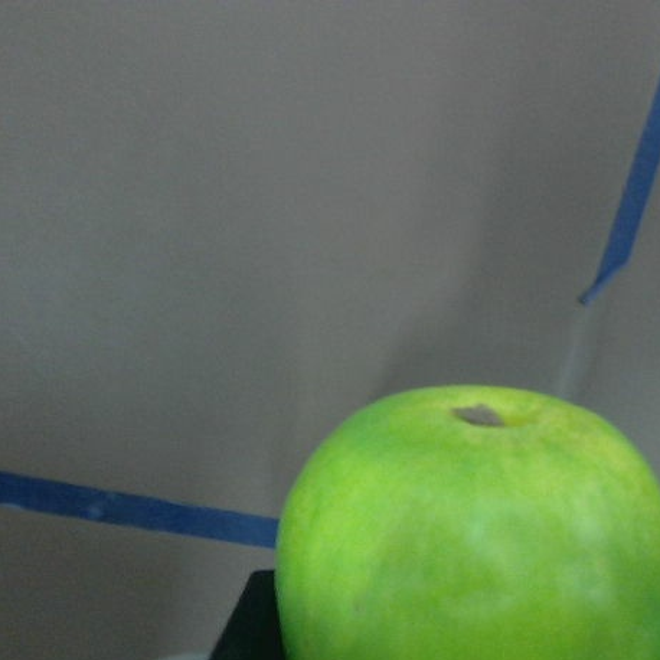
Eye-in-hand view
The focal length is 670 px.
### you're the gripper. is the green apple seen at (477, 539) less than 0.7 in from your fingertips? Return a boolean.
False

